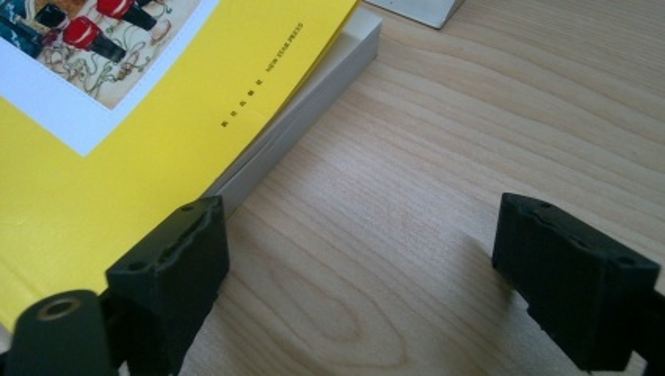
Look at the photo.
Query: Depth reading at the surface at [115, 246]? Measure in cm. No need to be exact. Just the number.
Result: 9
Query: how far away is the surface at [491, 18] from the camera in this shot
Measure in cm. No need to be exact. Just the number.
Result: 16
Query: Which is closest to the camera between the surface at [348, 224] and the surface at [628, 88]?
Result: surface at [348, 224]
